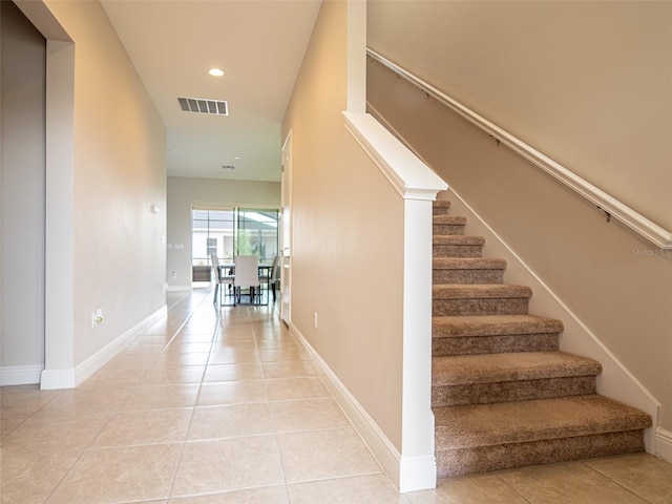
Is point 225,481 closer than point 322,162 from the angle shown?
Yes

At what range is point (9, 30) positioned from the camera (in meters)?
2.31

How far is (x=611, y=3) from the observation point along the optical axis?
1.75 m

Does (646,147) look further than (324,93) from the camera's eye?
No

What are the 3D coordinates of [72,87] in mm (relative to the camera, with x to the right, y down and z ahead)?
(-1738, -1086, 2307)

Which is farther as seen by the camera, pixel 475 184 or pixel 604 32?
pixel 475 184

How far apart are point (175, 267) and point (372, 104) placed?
639 centimetres

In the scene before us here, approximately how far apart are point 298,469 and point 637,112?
2232 mm

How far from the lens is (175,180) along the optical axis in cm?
872

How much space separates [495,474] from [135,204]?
3.95 meters

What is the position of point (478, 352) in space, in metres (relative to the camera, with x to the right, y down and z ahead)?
(0.81, 0.57, 1.99)

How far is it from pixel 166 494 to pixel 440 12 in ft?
13.4

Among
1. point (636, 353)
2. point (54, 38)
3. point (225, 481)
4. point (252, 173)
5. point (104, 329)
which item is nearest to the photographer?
point (225, 481)

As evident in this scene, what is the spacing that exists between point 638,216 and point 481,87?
5.53ft

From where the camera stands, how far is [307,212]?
3.27m

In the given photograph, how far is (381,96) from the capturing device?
4.55 metres

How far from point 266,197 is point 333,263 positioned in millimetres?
7160

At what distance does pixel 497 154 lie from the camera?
266 centimetres

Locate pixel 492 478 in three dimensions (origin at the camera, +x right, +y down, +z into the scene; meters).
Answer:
(0.63, 0.91, 1.41)

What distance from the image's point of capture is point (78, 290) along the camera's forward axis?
2.39 meters

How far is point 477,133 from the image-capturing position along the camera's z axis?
2.88 meters

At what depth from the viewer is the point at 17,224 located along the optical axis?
90.4 inches

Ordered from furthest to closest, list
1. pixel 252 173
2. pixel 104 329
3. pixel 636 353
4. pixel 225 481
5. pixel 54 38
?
1. pixel 252 173
2. pixel 104 329
3. pixel 54 38
4. pixel 636 353
5. pixel 225 481
